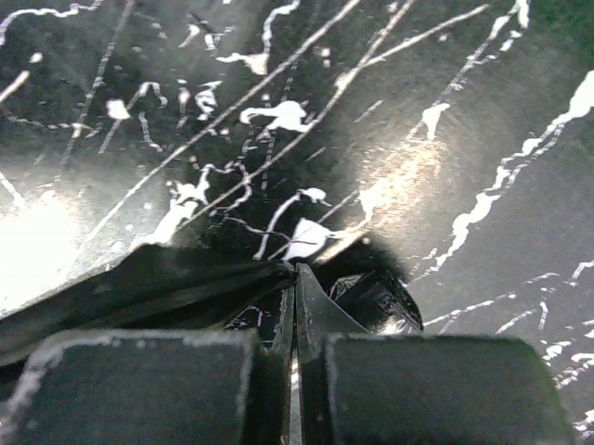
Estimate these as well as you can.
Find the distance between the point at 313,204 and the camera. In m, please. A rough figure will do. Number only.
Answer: 0.14
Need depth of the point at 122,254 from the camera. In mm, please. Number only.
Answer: 151
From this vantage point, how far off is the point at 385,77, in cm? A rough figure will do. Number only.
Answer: 11
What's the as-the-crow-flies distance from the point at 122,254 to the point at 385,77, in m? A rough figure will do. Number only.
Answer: 0.12
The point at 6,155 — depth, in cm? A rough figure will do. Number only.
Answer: 13
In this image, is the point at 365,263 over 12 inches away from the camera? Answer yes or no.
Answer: no
